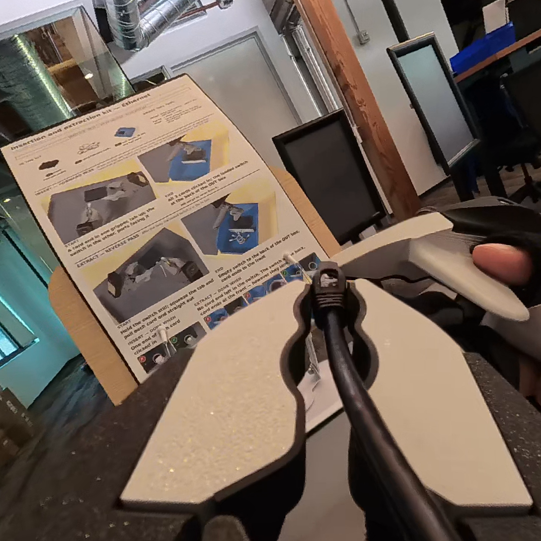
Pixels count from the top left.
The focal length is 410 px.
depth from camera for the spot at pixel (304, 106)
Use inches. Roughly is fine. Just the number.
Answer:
174
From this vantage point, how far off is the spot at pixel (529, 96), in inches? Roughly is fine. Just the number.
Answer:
43
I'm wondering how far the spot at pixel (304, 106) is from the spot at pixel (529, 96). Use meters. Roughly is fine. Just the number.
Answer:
3.56
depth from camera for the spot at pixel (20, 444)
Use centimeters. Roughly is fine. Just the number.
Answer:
488
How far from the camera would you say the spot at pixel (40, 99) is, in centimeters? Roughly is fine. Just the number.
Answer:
455
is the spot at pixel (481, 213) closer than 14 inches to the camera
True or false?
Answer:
true
